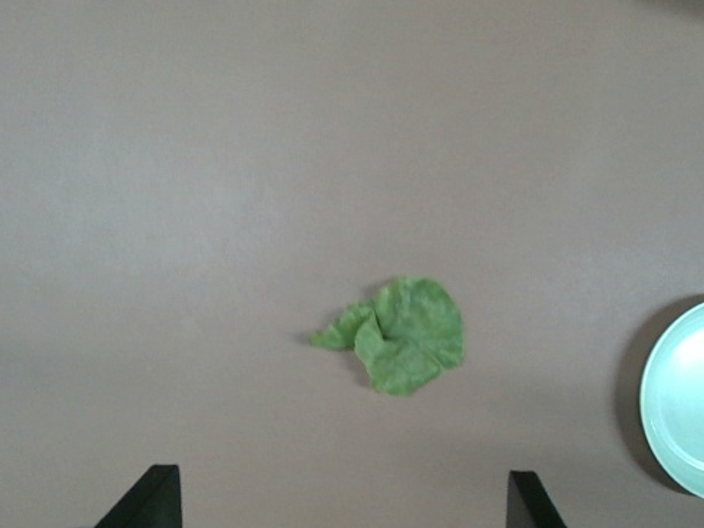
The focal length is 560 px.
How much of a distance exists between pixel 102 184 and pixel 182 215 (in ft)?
0.265

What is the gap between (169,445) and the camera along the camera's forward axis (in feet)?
1.716

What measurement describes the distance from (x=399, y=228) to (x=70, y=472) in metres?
0.384

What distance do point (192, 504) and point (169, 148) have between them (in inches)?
13.22

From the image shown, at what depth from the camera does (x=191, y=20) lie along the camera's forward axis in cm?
54.3

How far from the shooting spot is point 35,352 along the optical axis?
1.736ft

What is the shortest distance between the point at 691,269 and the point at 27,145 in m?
0.646

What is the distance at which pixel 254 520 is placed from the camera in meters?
0.518

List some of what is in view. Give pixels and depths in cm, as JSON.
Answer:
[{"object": "lettuce", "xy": [399, 337], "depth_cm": 51.5}]

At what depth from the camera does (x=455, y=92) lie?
536 millimetres

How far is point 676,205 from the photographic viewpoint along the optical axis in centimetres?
52.7

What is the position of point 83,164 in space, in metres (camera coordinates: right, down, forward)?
(-0.251, -0.093, 0.537)

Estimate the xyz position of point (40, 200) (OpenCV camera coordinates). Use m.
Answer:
(-0.291, -0.059, 0.536)

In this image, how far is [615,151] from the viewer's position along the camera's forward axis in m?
0.531

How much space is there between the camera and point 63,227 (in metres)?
0.534
